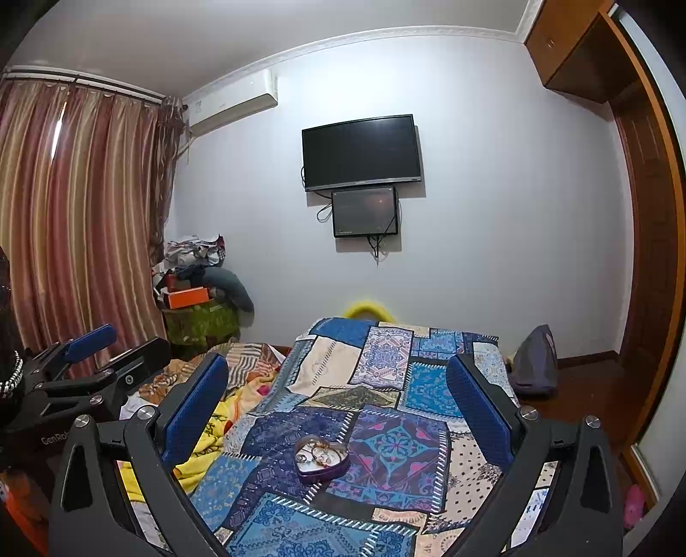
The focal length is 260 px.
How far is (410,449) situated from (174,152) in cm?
259.3

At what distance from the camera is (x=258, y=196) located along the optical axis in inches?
70.17

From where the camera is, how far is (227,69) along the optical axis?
5.115ft

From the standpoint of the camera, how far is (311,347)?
2.923 feet

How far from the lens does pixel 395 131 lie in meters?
1.365

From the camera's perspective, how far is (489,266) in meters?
1.409

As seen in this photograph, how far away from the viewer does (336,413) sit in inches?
20.49

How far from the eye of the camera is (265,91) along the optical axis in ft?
4.816

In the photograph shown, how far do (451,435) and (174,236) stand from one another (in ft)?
8.112

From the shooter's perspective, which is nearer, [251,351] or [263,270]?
[251,351]

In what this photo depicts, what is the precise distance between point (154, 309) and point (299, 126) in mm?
1682

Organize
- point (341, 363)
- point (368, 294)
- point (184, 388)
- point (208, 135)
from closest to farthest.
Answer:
point (184, 388) → point (341, 363) → point (368, 294) → point (208, 135)

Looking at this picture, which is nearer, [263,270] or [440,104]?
[440,104]

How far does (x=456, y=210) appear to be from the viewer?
141.5 cm

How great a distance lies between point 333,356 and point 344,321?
0.206 m

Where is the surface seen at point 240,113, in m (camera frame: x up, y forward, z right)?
(1.339, 1.676, -0.738)

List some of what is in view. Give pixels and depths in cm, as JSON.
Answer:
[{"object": "jewelry", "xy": [320, 454], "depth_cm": 40.1}]

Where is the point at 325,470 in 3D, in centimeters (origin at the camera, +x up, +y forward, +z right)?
(-30.4, 35.4, -1.5)
